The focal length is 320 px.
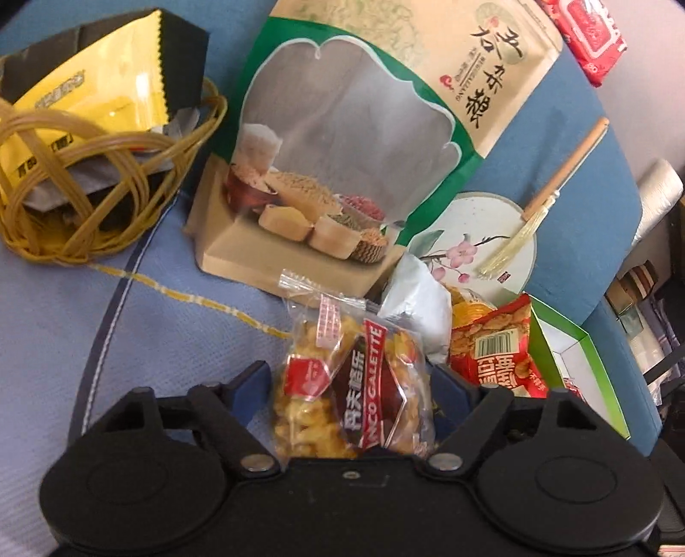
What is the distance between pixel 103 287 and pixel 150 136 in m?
0.08

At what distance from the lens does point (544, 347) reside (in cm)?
27.9

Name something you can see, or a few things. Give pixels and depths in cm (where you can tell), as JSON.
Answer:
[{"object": "green box", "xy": [574, 356], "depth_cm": 46.9}, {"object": "round painted fan", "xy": [480, 240], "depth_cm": 28.9}, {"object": "yellow packet", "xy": [86, 99]}, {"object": "red packet", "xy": [492, 347], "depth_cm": 21.2}, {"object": "silver bag", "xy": [420, 300], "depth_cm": 22.8}, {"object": "large grain bag", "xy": [343, 142], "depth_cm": 15.0}]

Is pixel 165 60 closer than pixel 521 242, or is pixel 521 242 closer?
pixel 165 60

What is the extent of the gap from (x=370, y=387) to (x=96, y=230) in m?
0.16

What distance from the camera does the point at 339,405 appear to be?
0.14 meters

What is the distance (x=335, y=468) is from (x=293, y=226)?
13.1 centimetres

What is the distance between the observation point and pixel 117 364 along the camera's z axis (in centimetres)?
10.8

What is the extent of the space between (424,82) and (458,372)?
0.20 meters

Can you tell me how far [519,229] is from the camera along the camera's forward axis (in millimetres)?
285

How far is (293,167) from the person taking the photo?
5.88 inches

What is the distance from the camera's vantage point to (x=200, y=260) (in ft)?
0.54

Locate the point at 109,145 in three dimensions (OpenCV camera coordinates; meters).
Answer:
(-0.083, -0.051, 0.076)

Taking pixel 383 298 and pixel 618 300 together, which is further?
pixel 618 300

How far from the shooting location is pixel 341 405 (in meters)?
0.14

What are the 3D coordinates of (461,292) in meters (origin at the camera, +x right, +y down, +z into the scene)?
(0.106, -0.002, 0.299)

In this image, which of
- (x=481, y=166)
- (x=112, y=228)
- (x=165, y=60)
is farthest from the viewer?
(x=481, y=166)

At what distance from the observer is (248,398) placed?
0.11 m
